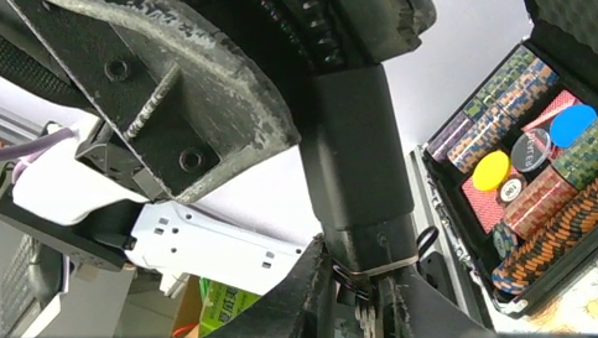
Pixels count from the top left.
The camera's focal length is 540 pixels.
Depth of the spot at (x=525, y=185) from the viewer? ~526mm
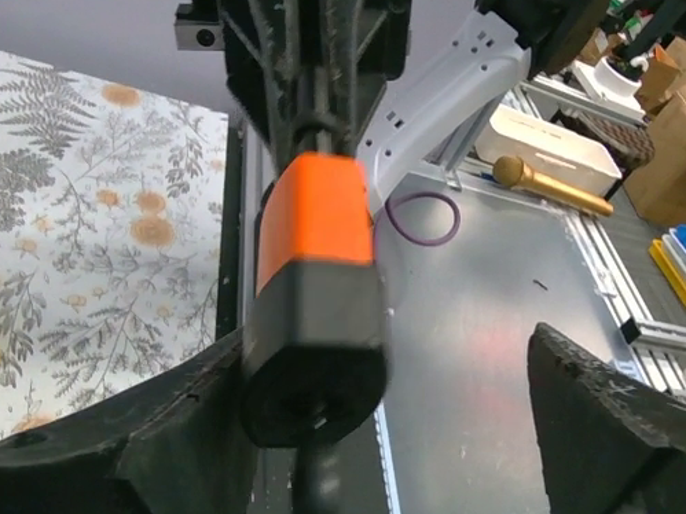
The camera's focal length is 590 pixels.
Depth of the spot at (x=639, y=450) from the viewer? ~73mm
